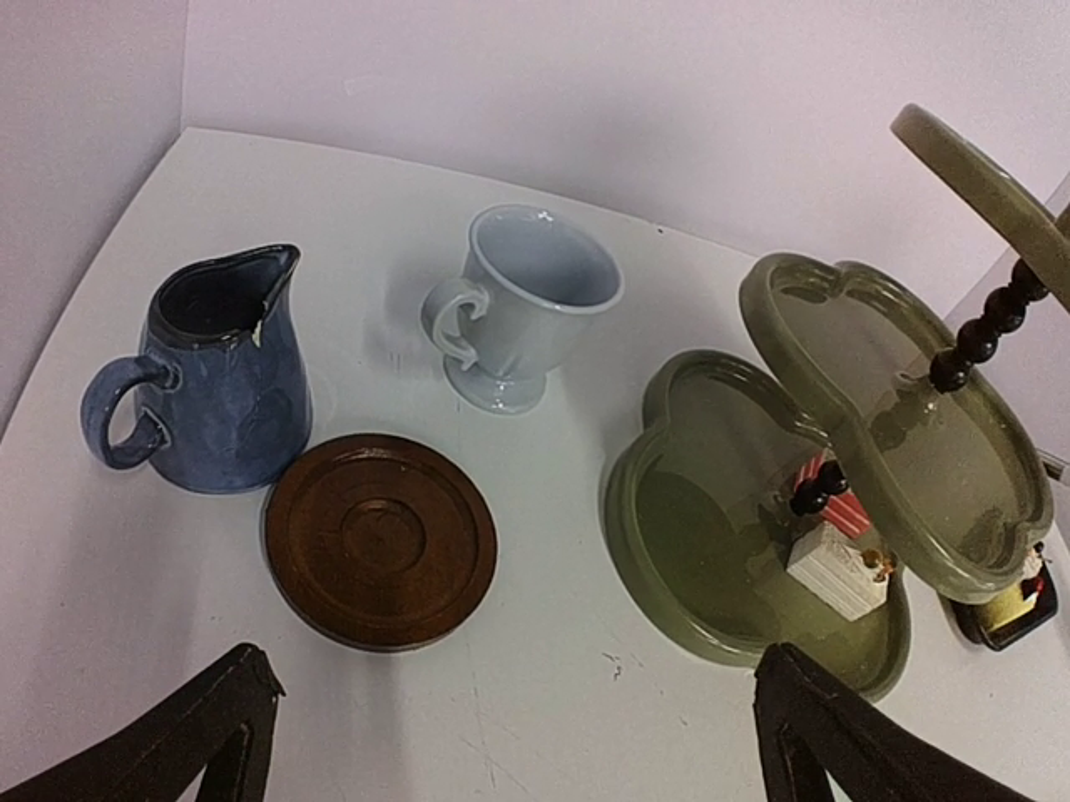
(1) What's the end-to-end length of the pale mug at [529, 308] (mm)? Format: JSON
Solution: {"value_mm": 115}
(2) Give me the width of the pale mug at [529, 308], please. (Unit: mm) Format: JSON
Solution: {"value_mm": 69}
(3) Which one is more in the foreground, the pale mug at [529, 308] or the dark blue mug at [218, 380]? Format: JSON
Solution: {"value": "dark blue mug"}
